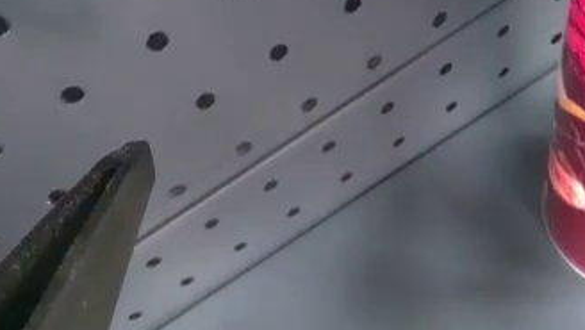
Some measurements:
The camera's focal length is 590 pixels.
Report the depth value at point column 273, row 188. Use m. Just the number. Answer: 0.217
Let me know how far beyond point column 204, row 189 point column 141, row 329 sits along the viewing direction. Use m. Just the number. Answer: 0.035
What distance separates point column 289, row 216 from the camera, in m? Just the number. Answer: 0.232
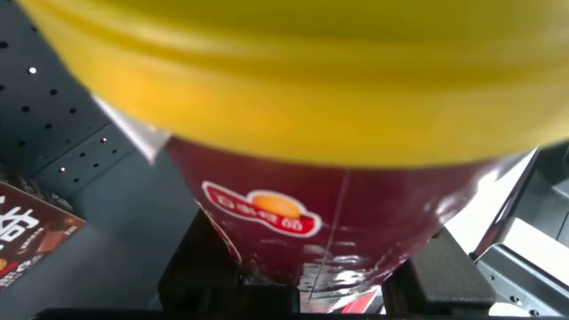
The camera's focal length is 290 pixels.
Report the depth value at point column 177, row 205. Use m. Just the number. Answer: 0.325
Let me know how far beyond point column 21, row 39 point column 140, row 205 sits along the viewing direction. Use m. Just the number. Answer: 0.099
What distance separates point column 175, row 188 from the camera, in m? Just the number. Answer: 0.334
